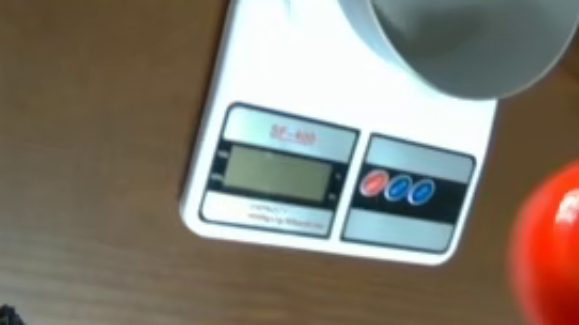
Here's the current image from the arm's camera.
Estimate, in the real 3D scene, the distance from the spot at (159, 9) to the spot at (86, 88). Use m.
It's about 0.046 metres.
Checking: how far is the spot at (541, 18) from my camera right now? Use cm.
Roughly 30.4 centimetres.
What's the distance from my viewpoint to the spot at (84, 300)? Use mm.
That's 311 millimetres.
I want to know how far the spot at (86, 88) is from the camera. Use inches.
Somewhere near 11.7 inches.
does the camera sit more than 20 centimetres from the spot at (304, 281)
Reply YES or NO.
YES.
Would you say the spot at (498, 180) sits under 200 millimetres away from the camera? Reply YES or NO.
NO.
